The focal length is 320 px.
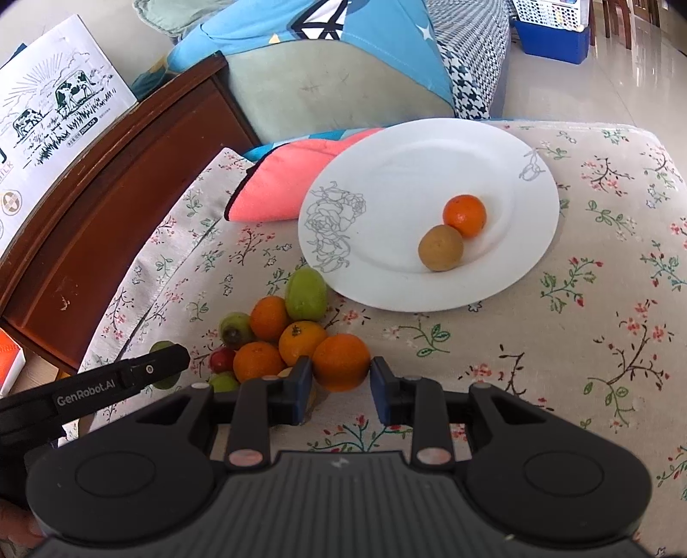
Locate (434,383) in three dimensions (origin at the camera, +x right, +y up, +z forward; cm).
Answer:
(2.9, -2.9, 9.3)

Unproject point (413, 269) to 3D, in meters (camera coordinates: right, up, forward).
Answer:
(0.049, 0.012, 0.205)

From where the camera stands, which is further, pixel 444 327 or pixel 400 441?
pixel 444 327

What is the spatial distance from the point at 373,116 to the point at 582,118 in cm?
87.9

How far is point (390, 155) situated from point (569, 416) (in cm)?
25.4

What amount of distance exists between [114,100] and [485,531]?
20.48 inches

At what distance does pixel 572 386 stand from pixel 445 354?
7.6 centimetres

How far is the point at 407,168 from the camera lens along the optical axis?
10.43 inches

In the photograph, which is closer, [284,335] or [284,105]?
[284,335]

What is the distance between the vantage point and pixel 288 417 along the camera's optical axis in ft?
0.307

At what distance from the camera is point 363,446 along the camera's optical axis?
15.7 cm

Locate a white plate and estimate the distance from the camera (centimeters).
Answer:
[408, 172], 26.2 centimeters

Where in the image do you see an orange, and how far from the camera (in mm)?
(341, 361), 135 mm

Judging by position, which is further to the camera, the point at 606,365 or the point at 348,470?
the point at 606,365

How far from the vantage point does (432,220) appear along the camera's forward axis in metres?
0.225

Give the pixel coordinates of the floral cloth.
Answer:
(601, 301)

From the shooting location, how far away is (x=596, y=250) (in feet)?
0.537

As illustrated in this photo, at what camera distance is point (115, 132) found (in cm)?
27.3

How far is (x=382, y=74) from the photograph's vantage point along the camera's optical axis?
31.6cm

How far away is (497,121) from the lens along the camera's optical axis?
0.939 ft
